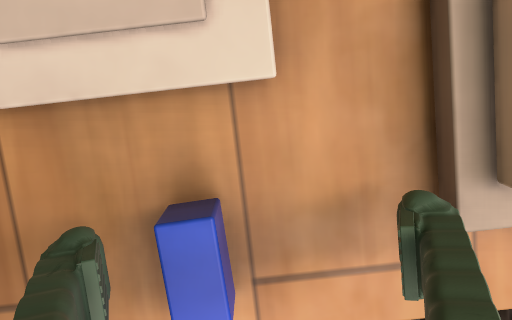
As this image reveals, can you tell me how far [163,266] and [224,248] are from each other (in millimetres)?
36

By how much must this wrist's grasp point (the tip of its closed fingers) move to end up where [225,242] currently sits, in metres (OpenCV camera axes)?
(-0.015, 0.002, 0.026)

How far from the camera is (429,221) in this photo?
19.4 cm

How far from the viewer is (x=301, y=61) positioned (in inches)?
9.80

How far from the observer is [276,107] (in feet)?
0.830

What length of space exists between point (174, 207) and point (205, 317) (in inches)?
2.36

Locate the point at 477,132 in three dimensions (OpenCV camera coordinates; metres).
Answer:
(0.110, -0.014, 0.231)

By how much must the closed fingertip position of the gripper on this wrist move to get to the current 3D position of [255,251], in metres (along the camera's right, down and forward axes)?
(0.002, 0.010, 0.037)

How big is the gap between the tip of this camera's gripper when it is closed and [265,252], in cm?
3.9

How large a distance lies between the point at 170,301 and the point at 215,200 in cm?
5.7

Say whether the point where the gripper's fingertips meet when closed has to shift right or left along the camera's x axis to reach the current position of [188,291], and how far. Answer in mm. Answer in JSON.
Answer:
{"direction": "left", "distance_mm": 31}

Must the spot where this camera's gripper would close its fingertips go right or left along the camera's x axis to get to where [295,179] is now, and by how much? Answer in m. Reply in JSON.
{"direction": "right", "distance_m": 0.024}

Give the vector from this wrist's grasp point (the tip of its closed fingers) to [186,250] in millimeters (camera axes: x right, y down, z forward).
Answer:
(-32, 1, -6)

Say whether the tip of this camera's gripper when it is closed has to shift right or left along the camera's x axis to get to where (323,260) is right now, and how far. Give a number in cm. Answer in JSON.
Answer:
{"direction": "right", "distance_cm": 4.1}

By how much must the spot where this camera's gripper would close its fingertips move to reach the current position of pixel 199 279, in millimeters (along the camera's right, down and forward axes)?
(-26, 15, -3)

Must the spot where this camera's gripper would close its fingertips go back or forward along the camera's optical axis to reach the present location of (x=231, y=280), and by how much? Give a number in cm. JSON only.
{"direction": "forward", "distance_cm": 2.8}

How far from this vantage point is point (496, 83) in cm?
22.3

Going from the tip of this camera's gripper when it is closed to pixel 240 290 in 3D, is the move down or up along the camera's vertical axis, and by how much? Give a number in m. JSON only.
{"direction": "down", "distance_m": 0.033}

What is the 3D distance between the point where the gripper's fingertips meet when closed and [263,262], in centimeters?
4.2

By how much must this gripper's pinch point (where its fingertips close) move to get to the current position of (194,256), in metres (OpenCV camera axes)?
(-0.028, 0.004, -0.005)
